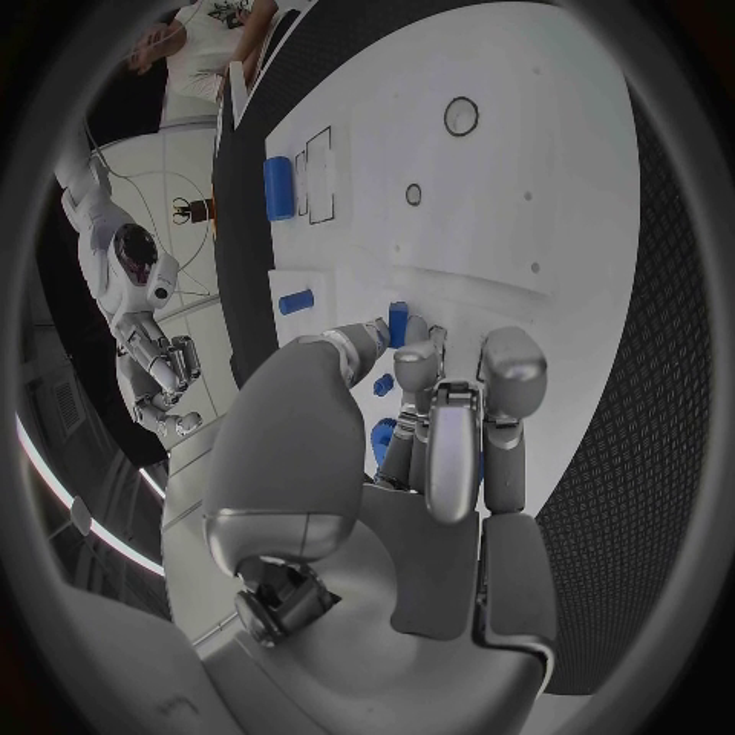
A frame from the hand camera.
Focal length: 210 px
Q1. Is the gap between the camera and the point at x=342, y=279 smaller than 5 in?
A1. Nope.

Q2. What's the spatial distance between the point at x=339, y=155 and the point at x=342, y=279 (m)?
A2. Best guess: 0.097 m.

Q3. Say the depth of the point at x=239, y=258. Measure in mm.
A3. The point at x=239, y=258 sits about 460 mm away.

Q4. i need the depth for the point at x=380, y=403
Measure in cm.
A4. It's 22.2 cm away.

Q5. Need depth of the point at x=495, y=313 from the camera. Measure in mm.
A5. The depth is 118 mm.

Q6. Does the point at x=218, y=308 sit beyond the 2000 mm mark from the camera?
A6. Nope.

